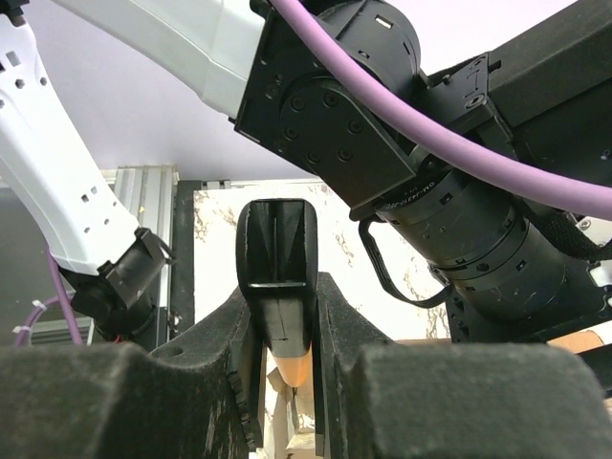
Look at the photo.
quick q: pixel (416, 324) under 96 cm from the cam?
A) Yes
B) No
A
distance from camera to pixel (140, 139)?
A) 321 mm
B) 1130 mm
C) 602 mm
C
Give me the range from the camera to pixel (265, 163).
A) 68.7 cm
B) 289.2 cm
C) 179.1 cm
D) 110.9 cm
A
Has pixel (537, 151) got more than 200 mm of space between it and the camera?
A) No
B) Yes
A
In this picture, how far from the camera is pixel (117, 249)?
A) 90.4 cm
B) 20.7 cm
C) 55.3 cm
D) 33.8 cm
D
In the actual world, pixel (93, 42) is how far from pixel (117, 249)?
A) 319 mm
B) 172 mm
A
